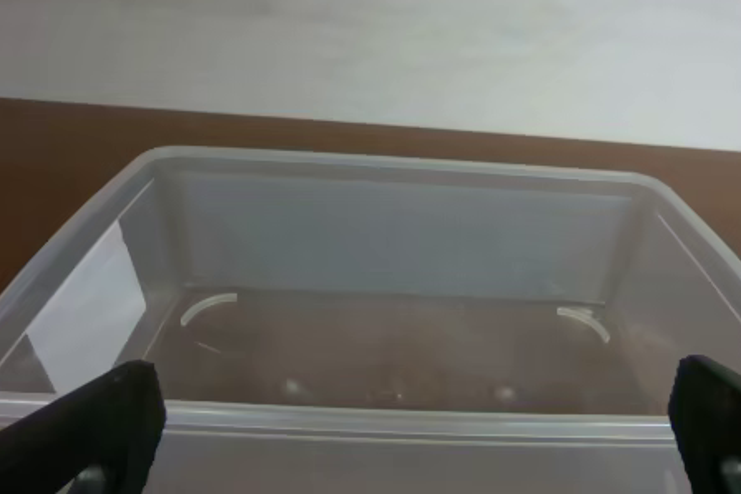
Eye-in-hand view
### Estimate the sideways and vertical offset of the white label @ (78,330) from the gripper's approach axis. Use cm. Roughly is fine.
Left by 15 cm and down by 8 cm.

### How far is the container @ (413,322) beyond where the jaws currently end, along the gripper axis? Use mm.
Around 212 mm.

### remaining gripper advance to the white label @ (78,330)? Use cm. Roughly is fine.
Around 11 cm.

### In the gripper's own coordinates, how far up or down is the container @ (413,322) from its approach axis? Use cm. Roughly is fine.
Down by 16 cm.

